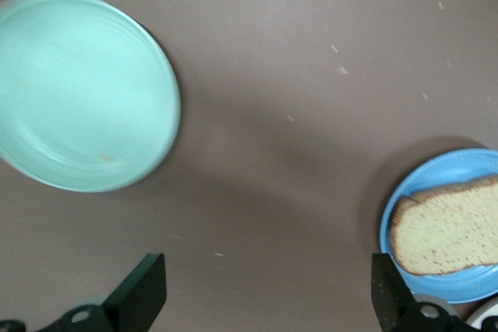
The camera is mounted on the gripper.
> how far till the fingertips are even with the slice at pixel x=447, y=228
23.2 cm
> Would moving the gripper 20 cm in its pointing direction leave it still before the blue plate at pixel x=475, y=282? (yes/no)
yes
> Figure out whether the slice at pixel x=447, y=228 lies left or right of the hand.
right
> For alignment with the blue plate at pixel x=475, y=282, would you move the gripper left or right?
right
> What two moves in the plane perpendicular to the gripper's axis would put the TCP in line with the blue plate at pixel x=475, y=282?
24.0 cm right, 15.4 cm down
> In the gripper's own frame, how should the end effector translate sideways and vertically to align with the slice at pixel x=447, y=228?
19.1 cm right, 7.4 cm down
